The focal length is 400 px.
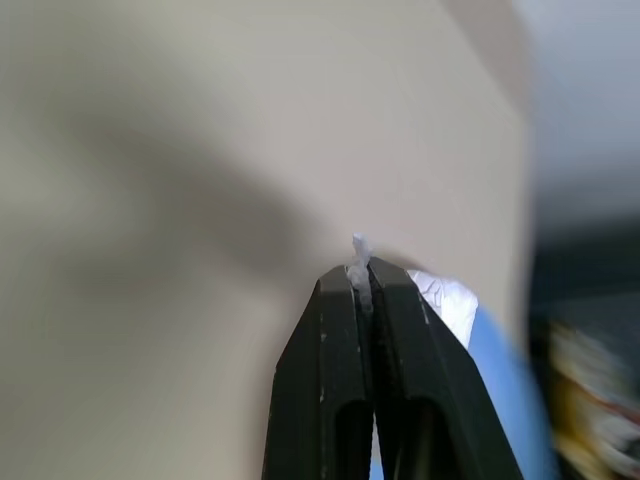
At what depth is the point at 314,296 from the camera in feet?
0.26

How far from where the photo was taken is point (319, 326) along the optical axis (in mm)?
69

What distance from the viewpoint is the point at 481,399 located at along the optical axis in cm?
6.0

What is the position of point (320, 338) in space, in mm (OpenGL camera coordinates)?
(1, -17, -66)

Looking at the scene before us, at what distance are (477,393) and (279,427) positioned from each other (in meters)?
0.03

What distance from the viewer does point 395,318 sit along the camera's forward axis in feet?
0.23

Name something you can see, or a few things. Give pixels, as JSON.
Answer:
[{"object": "white scrap", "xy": [357, 247]}]

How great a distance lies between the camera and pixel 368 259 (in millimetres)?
92

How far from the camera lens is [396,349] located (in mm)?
65

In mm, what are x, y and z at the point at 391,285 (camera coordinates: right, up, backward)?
(15, -9, -77)

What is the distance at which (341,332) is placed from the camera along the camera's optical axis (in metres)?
0.07

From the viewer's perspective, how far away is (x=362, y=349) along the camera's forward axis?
6.8cm
